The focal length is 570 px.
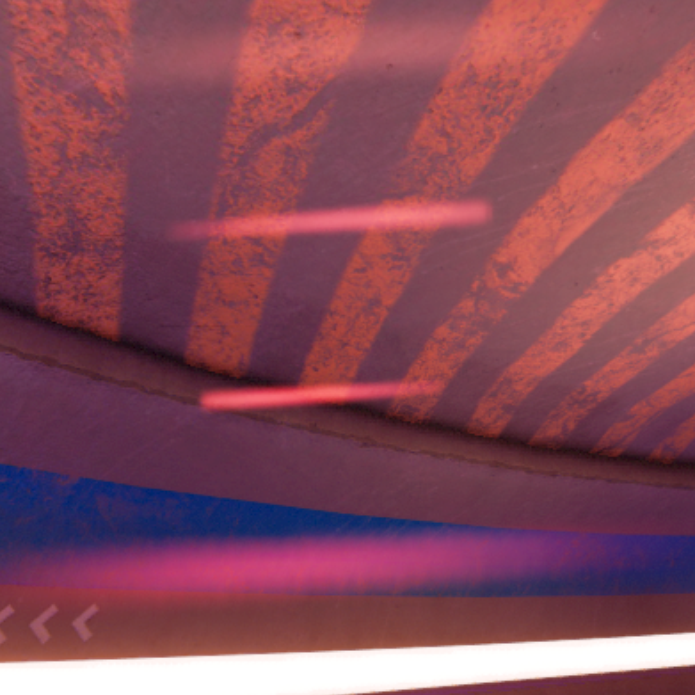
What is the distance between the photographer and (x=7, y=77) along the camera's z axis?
4148 millimetres

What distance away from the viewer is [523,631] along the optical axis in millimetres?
12325

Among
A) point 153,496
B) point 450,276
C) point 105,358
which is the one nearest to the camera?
point 105,358

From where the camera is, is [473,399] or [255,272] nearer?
[255,272]

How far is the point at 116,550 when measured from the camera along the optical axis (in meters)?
7.88

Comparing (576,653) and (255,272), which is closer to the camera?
(255,272)

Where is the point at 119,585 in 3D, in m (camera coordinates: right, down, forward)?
(-3.18, 3.30, 7.97)

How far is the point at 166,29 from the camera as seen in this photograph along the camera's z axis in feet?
13.2

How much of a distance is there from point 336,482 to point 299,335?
2886 millimetres

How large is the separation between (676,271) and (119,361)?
6.99 m

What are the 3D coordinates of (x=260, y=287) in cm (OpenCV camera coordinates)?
(-104, -72, 661)

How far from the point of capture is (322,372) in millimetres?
8120

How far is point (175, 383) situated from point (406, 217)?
346 cm

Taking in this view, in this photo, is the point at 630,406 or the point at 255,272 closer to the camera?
the point at 255,272

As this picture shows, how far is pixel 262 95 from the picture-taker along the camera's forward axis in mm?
4585

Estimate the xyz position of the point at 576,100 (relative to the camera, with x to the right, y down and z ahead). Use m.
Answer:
(1.98, -2.15, 4.91)

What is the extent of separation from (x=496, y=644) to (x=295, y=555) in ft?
18.9

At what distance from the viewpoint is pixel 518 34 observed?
432 centimetres

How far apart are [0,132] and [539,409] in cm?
899

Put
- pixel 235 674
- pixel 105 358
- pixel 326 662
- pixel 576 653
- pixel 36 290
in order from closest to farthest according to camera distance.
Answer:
1. pixel 36 290
2. pixel 105 358
3. pixel 235 674
4. pixel 326 662
5. pixel 576 653

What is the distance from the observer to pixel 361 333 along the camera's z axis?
767cm

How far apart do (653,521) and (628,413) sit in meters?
3.81

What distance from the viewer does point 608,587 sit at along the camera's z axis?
44.5 feet
